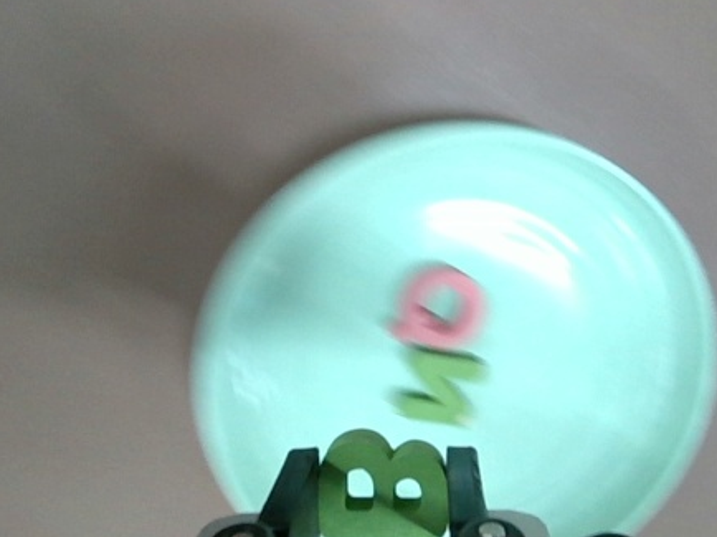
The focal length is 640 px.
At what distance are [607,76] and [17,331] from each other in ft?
0.796

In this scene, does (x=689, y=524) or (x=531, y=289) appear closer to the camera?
(x=531, y=289)

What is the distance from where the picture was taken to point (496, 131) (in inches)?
8.38

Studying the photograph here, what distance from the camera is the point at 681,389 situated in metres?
0.245

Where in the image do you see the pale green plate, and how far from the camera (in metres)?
(602,329), 0.253 metres

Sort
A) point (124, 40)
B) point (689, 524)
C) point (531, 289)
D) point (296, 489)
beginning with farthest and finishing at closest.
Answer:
point (689, 524), point (531, 289), point (124, 40), point (296, 489)

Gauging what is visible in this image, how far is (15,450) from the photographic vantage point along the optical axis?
0.267 m

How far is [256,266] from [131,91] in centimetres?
7.5

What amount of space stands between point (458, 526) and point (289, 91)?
16.3 centimetres

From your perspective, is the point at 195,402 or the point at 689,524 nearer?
the point at 195,402

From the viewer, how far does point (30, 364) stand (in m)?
0.257

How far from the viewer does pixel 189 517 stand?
0.911ft

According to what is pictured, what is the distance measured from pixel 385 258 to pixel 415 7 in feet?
0.302

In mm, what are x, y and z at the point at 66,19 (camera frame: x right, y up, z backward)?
(-98, 85, -224)

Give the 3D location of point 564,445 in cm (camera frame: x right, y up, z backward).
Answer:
(8.8, -7.6, -26.9)

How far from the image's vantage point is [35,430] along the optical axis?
264mm

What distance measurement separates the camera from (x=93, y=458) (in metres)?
0.269

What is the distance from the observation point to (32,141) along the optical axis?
0.769ft
